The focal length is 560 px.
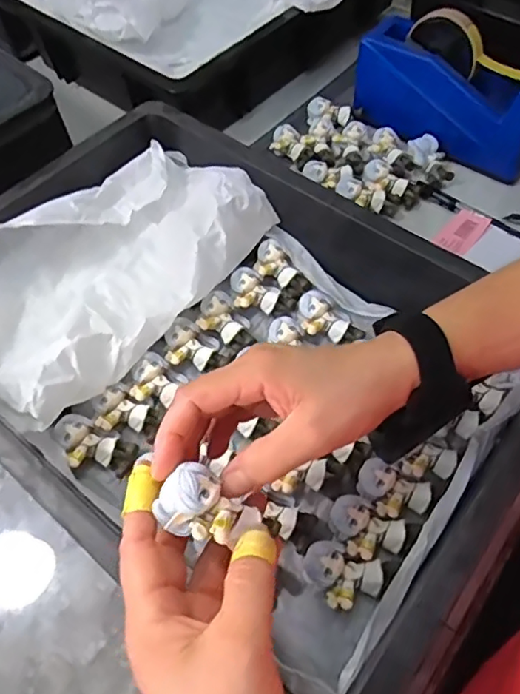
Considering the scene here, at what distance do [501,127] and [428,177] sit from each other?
0.269 feet

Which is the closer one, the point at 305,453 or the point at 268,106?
the point at 305,453

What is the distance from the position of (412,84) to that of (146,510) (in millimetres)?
480

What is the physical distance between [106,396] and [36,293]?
121mm

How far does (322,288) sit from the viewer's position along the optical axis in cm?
49.4

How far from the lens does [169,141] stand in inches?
20.75

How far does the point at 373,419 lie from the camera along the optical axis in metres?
0.282

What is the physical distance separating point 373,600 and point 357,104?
0.489m

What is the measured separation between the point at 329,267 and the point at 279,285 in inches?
1.90

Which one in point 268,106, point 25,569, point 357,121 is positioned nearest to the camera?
point 25,569

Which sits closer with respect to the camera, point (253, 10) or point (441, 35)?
point (441, 35)

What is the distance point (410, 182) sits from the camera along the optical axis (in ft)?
1.790

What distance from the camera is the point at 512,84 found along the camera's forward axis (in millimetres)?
489

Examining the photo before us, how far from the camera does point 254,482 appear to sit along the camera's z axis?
0.921 feet

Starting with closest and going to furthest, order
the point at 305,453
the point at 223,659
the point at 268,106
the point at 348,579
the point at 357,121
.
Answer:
the point at 223,659, the point at 305,453, the point at 348,579, the point at 357,121, the point at 268,106

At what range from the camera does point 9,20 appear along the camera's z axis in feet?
2.170

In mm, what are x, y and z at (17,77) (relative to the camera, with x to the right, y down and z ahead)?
(-218, -245, 510)

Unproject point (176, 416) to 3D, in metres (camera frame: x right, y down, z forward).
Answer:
(-0.040, 0.033, 0.278)

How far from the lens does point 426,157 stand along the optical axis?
0.559 metres

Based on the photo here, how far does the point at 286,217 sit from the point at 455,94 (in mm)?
211

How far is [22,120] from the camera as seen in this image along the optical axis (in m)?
0.508

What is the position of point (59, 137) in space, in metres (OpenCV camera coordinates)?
(-0.193, -0.203, 0.545)

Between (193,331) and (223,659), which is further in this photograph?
(193,331)
